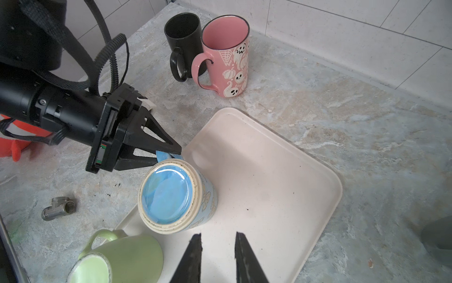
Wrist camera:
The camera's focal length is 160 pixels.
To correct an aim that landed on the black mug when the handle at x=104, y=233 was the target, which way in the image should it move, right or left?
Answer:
left
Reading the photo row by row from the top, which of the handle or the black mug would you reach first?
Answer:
the black mug
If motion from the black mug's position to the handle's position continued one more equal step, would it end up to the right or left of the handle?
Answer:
left
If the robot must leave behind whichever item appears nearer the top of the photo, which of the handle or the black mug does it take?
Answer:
the handle
